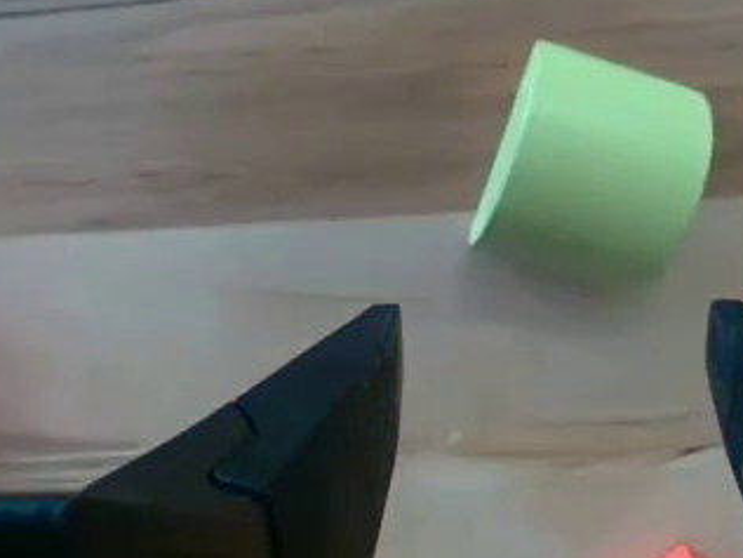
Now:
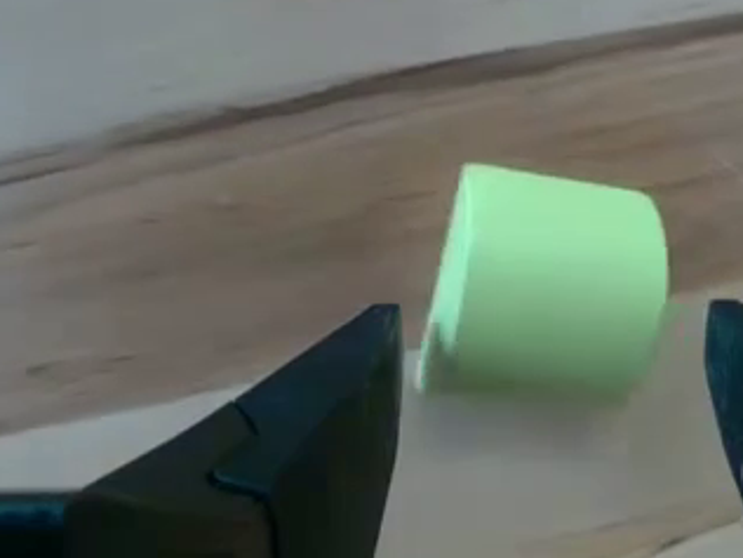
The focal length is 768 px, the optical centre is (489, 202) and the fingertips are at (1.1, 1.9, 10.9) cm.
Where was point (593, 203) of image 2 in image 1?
[649, 98]
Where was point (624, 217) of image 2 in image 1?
[676, 116]
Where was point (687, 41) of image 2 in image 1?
out of view
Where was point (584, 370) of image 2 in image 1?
[618, 256]
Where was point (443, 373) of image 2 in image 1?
[492, 232]
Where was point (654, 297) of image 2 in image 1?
[690, 198]
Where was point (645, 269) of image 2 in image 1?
[687, 170]
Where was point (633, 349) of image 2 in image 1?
[665, 243]
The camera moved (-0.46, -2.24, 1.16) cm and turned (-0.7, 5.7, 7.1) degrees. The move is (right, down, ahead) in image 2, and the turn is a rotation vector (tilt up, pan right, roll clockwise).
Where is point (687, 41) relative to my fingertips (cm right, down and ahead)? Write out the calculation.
Match in image 1: out of view, so can't triangulate
Depth ~ 11.5 cm
Right of the camera = (x - centre x) * depth / focal length = (687 - 489) * 11.5 / 768 = 3.0 cm
Down from the camera = (y - centre y) * depth / focal length = (41 - 202) * 11.5 / 768 = -2.4 cm
Offset = (right, down, depth) - fingertips = (3.0, -2.4, 11.5) - (1.1, 1.9, 10.9) = (1.9, -4.3, 0.6) cm
If I closed now, would that point be between the fingertips? no
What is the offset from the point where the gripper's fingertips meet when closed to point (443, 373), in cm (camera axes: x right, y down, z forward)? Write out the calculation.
Match in image 1: (492, 232)
Lens distortion: small
Without the rotation = (492, 232) rotated by (0.7, -5.7, -7.1) degrees = (419, 227)
Shift in y = 227 - 373 = -146 px
Pixels from centre = 227 - 202 = 25 px
Depth = (focal length * move down - pixels from centre * move ahead) / shift = (768 * (-2.24) - 25 * 1.16) / (-146) = (-1720.32 - 29) / (-146) = -1749.32 / (-146) = 12.0 cm
Right of the camera = (x - centre x) * depth / focal length = (443 - 489) * 12.0 / 768 = -0.7 cm
Down from the camera = (y - centre y) * depth / focal length = (373 - 202) * 12.0 / 768 = 2.7 cm
Offset = (right, down, depth) - fingertips = (-0.7, 2.7, 12.0) - (1.1, 1.9, 10.9) = (-1.8, 0.8, 1.1) cm
If I closed now, would that point be between the fingertips? maybe
